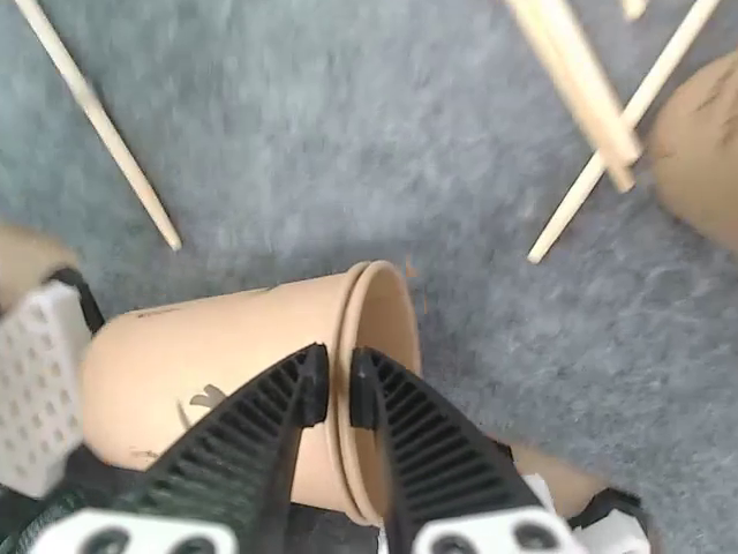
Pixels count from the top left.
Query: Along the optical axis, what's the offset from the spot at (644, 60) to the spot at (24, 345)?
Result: 0.031 m
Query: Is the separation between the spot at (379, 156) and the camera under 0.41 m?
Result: Yep
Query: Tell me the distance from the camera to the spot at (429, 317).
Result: 0.189 m
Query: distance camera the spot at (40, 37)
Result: 0.170 m
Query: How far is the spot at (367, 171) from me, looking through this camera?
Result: 0.176 m
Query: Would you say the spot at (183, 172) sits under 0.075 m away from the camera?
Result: Nope
